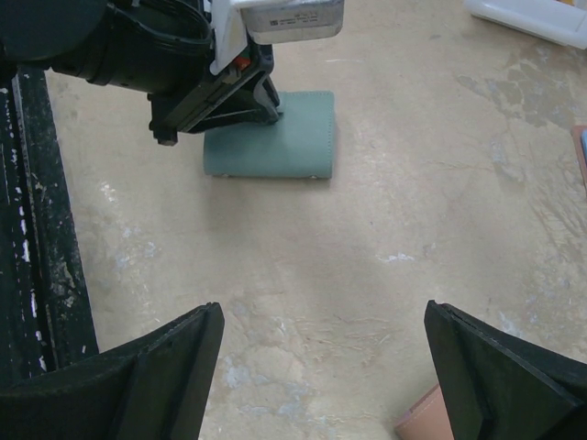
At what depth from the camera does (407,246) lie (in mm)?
311

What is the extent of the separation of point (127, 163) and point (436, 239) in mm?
269

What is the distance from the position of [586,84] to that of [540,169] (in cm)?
11.3

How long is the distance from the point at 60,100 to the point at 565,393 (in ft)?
1.45

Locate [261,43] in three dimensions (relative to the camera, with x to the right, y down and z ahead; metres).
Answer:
(-0.014, -0.082, 0.187)

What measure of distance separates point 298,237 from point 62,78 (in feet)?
0.92

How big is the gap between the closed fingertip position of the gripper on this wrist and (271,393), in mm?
160

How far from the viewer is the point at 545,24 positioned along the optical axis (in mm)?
346

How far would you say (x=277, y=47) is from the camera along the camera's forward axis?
39.7 cm

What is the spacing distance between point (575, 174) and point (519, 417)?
33.1cm

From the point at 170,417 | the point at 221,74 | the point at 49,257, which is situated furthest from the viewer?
the point at 49,257

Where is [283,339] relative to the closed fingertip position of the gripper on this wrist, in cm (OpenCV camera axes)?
(-1.8, 5.0, 14.7)

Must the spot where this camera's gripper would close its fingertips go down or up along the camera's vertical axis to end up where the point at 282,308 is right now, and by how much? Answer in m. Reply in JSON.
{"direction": "down", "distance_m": 0.029}

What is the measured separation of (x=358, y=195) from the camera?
0.33m

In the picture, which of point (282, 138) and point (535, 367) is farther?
point (282, 138)

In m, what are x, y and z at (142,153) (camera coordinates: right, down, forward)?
(-0.131, -0.058, 0.361)

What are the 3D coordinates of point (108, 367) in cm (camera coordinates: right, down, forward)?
(-3.8, 3.1, 8.6)

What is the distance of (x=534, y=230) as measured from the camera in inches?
12.14

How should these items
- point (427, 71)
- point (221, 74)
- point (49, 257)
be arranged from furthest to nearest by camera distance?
point (427, 71) → point (49, 257) → point (221, 74)

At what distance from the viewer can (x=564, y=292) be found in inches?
11.34

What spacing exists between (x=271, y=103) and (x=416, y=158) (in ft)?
0.45

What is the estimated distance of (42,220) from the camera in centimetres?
34.4

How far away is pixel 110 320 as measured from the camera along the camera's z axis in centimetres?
30.8

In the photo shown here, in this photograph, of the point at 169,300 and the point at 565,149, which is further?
the point at 565,149

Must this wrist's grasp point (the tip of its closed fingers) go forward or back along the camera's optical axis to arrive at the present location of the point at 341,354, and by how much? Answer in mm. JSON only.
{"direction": "forward", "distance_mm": 140}

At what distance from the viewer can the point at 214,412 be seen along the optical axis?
27.8 cm

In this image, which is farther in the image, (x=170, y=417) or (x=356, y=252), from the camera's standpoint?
(x=356, y=252)
